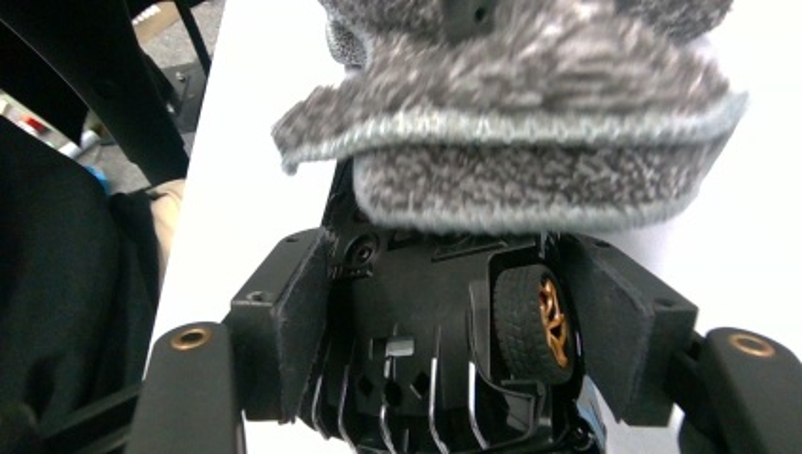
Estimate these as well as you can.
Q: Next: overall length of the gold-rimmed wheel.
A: Roughly 1.9 cm.
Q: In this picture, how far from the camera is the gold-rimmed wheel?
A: Roughly 6.9 cm.
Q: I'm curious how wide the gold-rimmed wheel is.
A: Roughly 1.3 cm.
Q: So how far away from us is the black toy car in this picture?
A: Roughly 8.0 cm.
